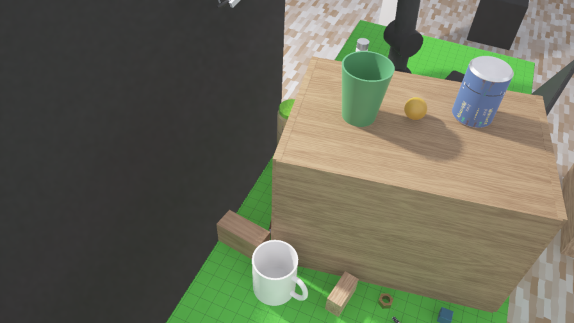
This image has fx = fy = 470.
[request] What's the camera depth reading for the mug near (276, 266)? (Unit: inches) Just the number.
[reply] 38.8
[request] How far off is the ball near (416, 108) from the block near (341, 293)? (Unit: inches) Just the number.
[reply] 14.8
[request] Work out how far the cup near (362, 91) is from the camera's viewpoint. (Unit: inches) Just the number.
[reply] 30.8
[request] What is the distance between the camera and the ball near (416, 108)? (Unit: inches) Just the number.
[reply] 33.1
